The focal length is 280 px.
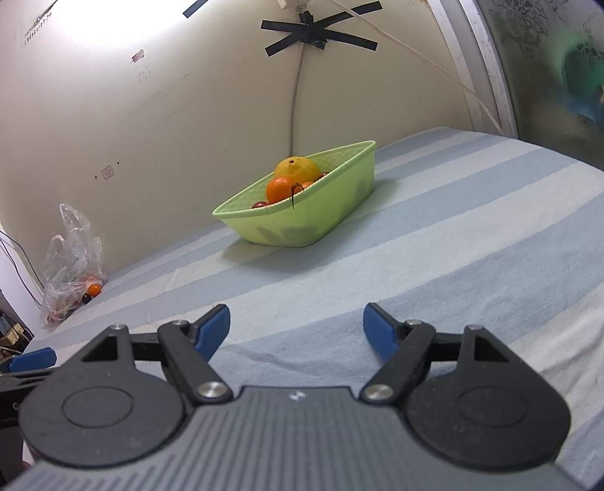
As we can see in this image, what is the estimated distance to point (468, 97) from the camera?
1.395 feet

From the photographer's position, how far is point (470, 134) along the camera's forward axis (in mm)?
356

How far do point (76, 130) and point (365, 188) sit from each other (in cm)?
62.7

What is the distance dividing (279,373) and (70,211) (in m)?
0.690

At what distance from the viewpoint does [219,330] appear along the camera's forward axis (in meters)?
0.113

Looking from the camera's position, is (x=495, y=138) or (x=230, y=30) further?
(x=230, y=30)

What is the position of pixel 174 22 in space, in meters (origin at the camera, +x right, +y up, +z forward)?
(-0.229, 0.416, 0.375)

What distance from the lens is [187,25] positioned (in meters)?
0.380

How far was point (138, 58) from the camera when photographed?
403 mm

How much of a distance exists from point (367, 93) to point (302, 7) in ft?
0.658

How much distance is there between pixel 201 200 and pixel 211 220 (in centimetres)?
4.8

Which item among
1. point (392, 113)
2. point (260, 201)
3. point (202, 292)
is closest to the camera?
point (202, 292)

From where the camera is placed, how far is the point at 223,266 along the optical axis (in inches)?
12.61

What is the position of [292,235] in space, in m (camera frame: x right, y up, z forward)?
(-0.003, 0.006, 0.264)

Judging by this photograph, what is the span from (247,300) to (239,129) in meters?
0.360

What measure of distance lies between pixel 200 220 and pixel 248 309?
38.7cm

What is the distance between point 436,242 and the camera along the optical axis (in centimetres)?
18.6

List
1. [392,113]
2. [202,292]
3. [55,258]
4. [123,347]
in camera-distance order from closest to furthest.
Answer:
[123,347] → [202,292] → [392,113] → [55,258]

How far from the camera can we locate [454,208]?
20.9 centimetres

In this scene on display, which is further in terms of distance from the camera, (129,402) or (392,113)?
(392,113)

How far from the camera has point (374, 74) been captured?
0.431 m

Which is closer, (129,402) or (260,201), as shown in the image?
(129,402)

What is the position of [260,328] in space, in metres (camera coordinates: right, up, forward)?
(-0.025, -0.063, 0.196)
